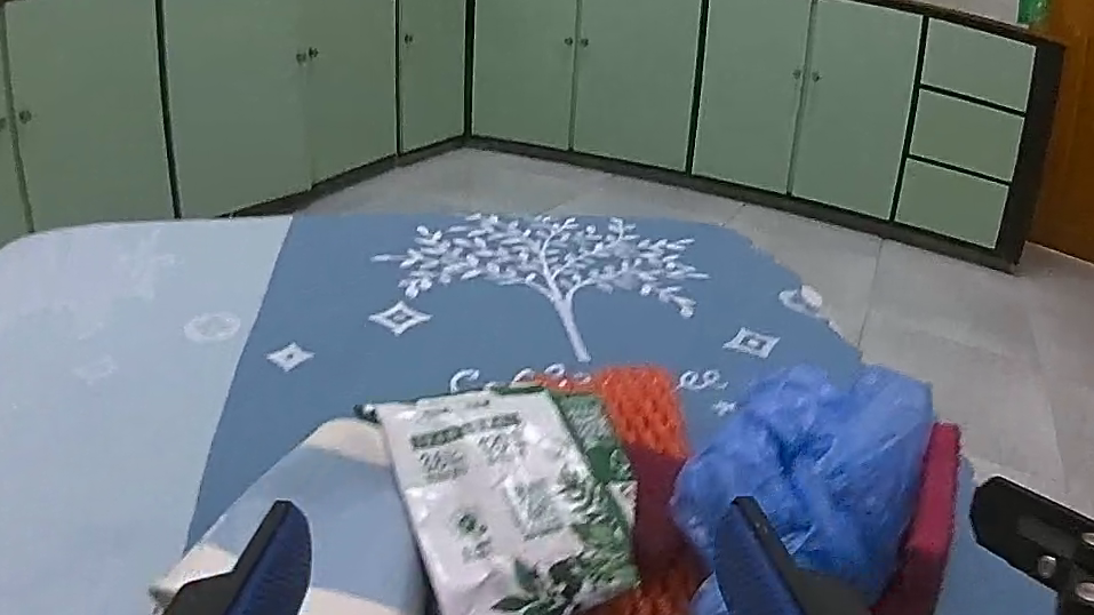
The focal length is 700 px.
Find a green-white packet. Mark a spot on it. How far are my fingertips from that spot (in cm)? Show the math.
Where the fingertips would meet: pixel (511, 506), depth: about 13.1 cm
Green-white packet: pixel (521, 537), depth: about 18.2 cm
Ahead = object depth - fingertip depth = 18.2 - 13.1 = 5.1 cm
Right of the fingertips: about 0.3 cm
Down from the fingertips: about 2.3 cm
Straight-line distance = sqrt(ahead^2 + right^2 + down^2) = sqrt(5.1^2 + 0.3^2 + 2.3^2) = 5.6 cm
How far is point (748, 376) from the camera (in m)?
0.331
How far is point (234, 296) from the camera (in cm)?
38.7
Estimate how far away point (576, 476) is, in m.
0.196
